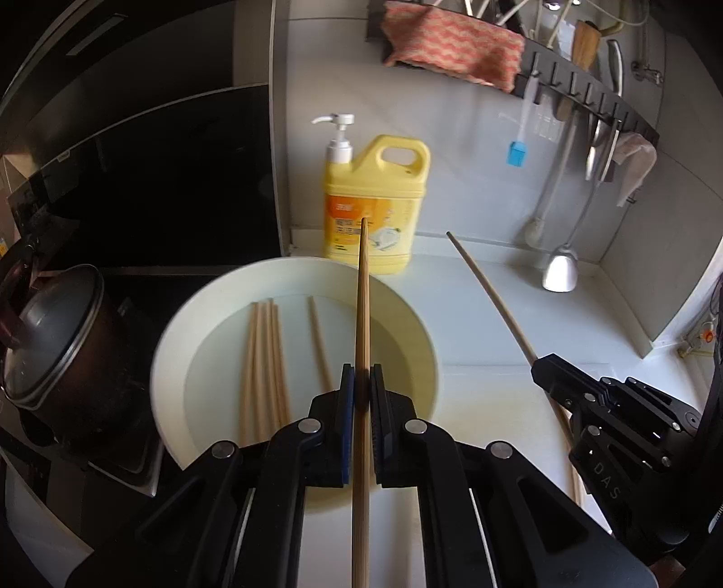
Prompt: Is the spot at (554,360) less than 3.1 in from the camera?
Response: Nope

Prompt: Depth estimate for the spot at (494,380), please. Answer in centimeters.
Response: Around 31 cm

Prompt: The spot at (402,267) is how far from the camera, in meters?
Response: Around 0.44 m

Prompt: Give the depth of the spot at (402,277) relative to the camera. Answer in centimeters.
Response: Around 45 cm

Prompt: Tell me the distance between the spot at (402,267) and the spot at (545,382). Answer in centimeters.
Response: Around 33 cm

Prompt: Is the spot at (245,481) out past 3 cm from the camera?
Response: Yep

